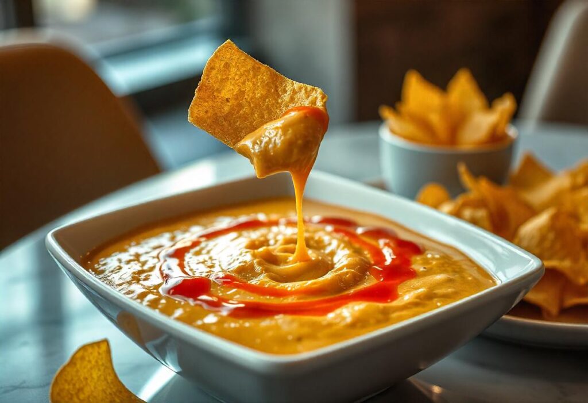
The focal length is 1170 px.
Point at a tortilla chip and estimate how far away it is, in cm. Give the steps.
Location: (244, 95)
Endpoints: (193, 99), (322, 91)
Size in the image = sqrt((322 - 193)^2 + (99 - 91)^2) = 129 px
Real size ≈ 5.9 cm
Distance = focal length * real size / size in the image = 1170 * 5.9 / 129 = 53.5 cm
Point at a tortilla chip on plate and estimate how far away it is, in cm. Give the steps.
Location: (548, 293)
Endpoints: (543, 315), (555, 271)
Size in the image = sqrt((555 - 543)^2 + (315 - 271)^2) = 46 px
Real size ≈ 2.2 cm
Distance = focal length * real size / size in the image = 1170 * 2.2 / 46 = 56.0 cm
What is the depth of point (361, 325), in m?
0.47
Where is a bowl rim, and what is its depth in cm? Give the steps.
Location: (296, 358)
Endpoints: (52, 256), (536, 280)
Size in the image = sqrt((536 - 52)^2 + (280 - 256)^2) = 485 px
Real size ≈ 18.9 cm
Distance = focal length * real size / size in the image = 1170 * 18.9 / 485 = 45.6 cm
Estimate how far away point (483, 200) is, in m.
0.62
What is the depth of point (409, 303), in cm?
49.0
